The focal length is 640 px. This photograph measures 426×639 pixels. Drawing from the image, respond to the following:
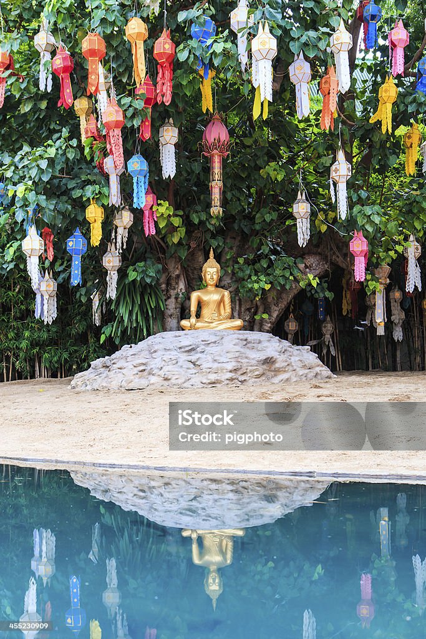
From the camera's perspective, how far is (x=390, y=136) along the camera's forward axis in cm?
779

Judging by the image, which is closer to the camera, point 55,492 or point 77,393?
point 55,492

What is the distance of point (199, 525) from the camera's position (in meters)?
2.72

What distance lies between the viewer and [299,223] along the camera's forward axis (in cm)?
744

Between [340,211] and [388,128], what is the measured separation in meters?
1.00

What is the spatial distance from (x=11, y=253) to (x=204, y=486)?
15.6 ft

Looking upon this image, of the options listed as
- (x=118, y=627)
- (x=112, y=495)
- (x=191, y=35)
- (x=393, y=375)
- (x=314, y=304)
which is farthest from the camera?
(x=314, y=304)

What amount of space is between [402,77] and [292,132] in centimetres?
146

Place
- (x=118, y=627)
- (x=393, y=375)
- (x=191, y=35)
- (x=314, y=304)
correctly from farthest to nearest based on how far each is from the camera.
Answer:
(x=314, y=304)
(x=393, y=375)
(x=191, y=35)
(x=118, y=627)

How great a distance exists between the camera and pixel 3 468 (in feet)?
13.1

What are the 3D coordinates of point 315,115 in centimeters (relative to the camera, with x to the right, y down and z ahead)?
(135, -267, 841)

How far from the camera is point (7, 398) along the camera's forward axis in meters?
6.95

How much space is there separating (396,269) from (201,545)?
8758 mm

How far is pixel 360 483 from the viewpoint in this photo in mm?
3312

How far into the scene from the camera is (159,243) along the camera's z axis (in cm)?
828

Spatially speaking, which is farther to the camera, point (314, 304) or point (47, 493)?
point (314, 304)

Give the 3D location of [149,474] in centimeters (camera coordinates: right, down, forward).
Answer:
(-36, 89, 366)

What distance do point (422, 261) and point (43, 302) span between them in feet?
20.4

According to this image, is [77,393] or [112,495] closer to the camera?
[112,495]

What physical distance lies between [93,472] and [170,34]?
5.07m

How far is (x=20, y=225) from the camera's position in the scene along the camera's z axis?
7.46m

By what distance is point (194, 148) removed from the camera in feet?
27.8

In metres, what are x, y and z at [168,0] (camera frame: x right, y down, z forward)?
(-0.49, -3.49, 7.01)
